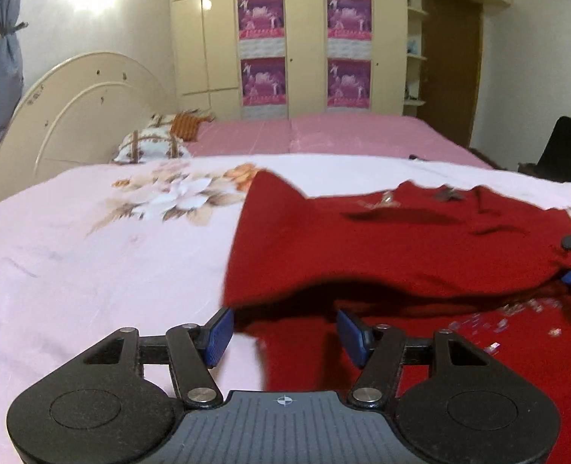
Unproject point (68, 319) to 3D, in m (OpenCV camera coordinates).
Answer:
(-0.179, 0.068, 0.178)

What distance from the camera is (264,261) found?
178mm

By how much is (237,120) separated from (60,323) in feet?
8.384

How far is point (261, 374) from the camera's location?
14.1 centimetres

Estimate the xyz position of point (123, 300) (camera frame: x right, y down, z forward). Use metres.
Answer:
(-0.130, 0.053, 0.199)

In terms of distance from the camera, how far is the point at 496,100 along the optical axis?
93.64 inches

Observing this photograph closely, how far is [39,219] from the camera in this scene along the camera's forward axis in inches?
12.10

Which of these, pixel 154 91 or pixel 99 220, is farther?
pixel 154 91

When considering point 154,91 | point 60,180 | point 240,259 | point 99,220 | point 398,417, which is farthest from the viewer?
point 154,91

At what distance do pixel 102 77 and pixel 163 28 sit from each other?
1.080 meters

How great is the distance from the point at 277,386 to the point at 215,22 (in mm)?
2665

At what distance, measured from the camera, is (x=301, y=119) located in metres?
1.740

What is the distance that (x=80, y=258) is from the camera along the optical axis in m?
0.238

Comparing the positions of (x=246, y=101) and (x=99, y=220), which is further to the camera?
(x=246, y=101)

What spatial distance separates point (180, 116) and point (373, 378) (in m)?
1.964

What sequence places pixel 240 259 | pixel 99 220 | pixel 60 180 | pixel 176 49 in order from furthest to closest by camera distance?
pixel 176 49 → pixel 60 180 → pixel 99 220 → pixel 240 259

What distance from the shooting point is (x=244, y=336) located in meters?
0.158

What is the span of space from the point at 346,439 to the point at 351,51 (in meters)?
2.667

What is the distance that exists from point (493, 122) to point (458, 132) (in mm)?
501

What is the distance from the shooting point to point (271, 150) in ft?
4.418

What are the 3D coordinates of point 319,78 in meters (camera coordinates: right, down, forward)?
(0.293, -1.352, 2.251)

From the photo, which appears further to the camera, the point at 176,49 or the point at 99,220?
the point at 176,49

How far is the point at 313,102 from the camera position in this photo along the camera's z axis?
2.382 meters
